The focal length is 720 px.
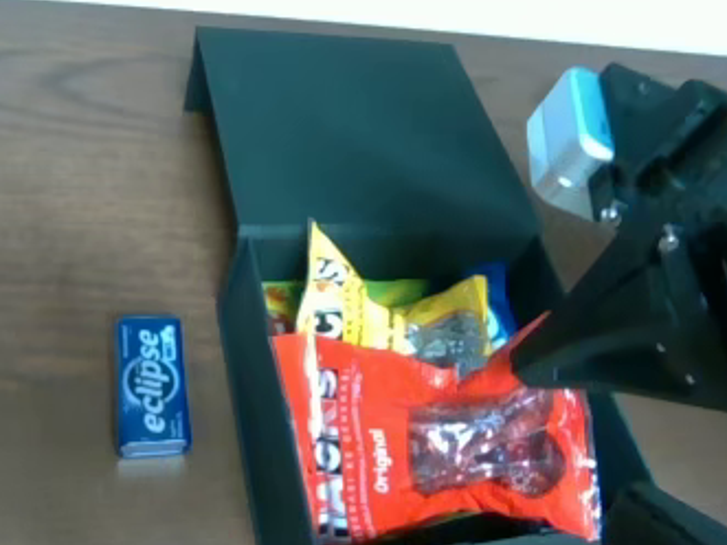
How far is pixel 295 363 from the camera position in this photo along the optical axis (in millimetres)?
361

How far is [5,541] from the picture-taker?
1.102ft

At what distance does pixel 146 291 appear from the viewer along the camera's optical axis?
44.2 centimetres

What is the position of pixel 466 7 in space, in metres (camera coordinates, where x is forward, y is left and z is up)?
(0.711, -0.098, 0.258)

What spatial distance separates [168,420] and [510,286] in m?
0.244

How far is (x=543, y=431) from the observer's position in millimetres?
330

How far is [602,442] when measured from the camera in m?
0.424

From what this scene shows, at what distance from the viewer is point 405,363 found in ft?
1.231

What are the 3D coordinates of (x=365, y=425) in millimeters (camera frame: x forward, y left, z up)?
(361, 0, -76)

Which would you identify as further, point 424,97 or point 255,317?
point 424,97

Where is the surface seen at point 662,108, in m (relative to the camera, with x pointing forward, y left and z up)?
(0.215, -0.084, 0.047)

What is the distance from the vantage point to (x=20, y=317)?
40.3cm

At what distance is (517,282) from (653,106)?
27.9 cm

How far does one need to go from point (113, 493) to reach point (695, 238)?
0.299 m

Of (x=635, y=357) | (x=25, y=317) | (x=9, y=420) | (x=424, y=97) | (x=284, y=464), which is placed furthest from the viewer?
(x=424, y=97)

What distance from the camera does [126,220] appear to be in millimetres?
466

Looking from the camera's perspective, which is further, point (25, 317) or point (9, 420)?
point (25, 317)

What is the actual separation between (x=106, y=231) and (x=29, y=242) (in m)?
0.049

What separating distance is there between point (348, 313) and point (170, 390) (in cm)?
10.7

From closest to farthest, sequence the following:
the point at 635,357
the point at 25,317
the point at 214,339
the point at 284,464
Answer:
the point at 635,357
the point at 284,464
the point at 25,317
the point at 214,339

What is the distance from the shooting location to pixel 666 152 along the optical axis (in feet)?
0.663

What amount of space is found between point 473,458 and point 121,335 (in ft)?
0.662

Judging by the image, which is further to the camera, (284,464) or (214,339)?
(214,339)
